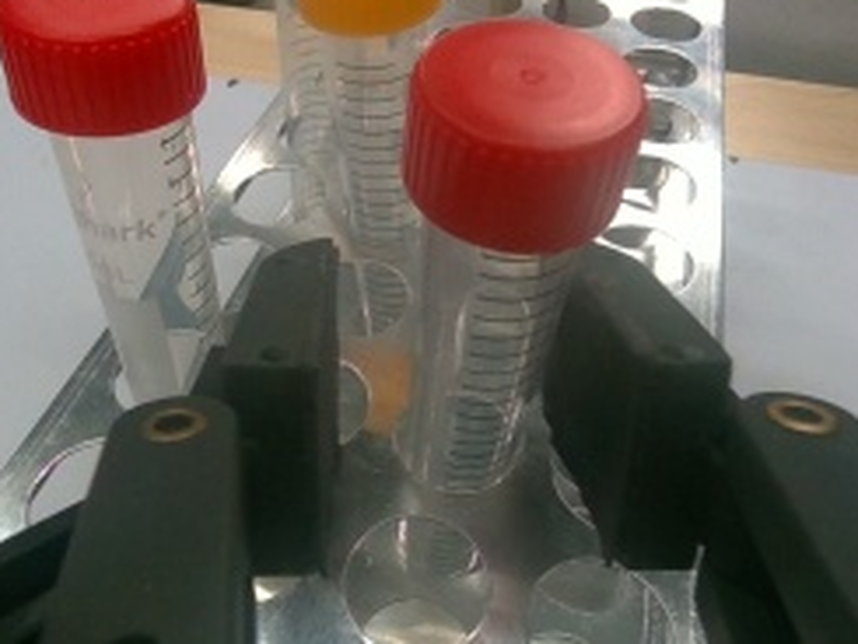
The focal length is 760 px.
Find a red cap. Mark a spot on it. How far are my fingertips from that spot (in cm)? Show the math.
Where the fingertips would meet: pixel (448, 356), depth ~ 11.2 cm
Red cap: pixel (92, 19), depth ~ 7.6 cm
Forward = object depth - fingertip depth = 7.6 - 11.2 = -3.6 cm
Right of the fingertips ~ -3.9 cm
Down from the fingertips ~ -3.6 cm
Straight-line distance = sqrt(forward**2 + right**2 + down**2) = sqrt((-3.6)**2 + (-3.9)**2 + (-3.6)**2) = 6.4 cm
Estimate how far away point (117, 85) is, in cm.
7.7
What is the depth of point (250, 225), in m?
0.146
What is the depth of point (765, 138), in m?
0.324
